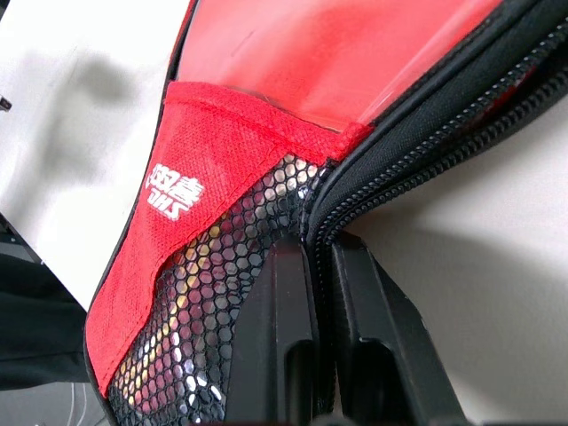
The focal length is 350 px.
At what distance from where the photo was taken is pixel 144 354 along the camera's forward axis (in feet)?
0.364

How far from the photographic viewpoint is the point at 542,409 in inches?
3.07

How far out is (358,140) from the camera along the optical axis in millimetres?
83

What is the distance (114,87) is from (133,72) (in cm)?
2.1

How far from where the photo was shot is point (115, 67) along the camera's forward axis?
0.802 feet

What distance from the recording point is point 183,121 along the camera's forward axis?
121 millimetres

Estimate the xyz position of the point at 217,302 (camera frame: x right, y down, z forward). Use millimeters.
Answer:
(-17, 25, 99)

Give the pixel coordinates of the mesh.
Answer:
(191, 293)

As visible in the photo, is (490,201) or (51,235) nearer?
(490,201)

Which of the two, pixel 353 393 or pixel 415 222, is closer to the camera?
pixel 353 393

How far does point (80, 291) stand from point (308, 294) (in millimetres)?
190

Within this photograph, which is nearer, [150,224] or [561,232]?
[561,232]

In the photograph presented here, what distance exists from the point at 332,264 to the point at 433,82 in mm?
43

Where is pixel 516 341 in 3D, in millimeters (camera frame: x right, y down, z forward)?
(56, 30, 81)

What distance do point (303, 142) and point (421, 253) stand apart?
0.142ft

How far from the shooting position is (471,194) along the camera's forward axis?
0.090 meters

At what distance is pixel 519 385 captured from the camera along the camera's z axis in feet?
0.263

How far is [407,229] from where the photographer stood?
0.095 metres
